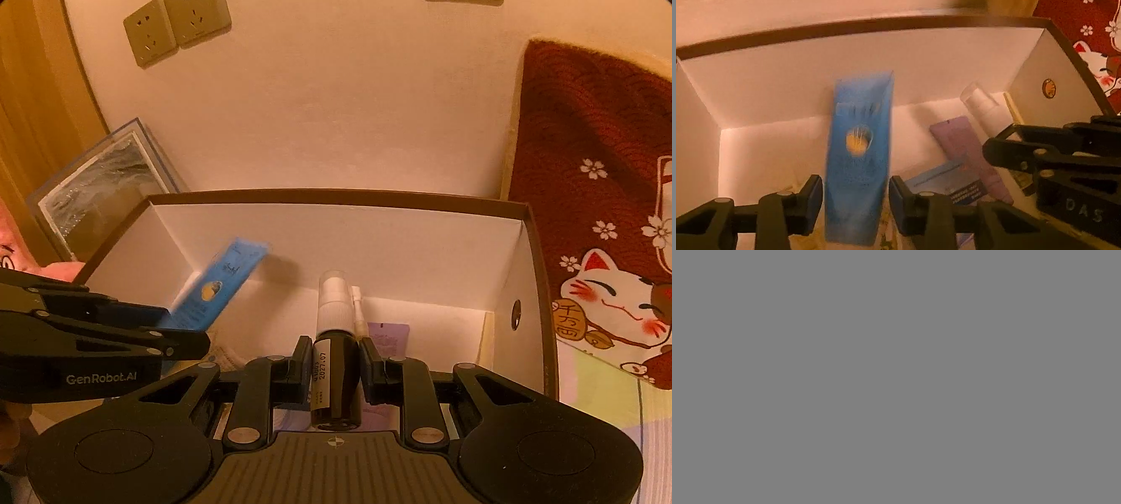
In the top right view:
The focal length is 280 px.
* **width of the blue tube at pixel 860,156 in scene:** 3.6 centimeters
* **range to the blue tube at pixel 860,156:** 16.1 centimeters
